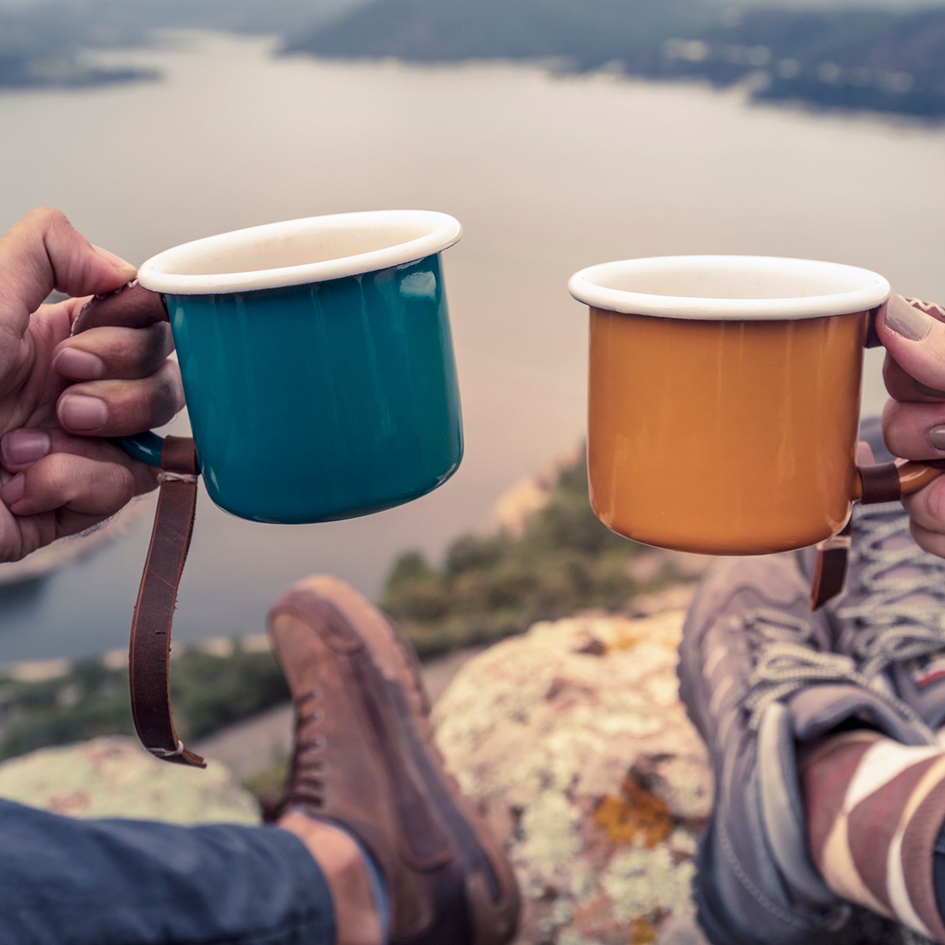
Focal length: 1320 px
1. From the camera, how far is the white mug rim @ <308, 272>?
Roughly 35.1 cm
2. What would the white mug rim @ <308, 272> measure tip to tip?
Roughly 9.0 cm
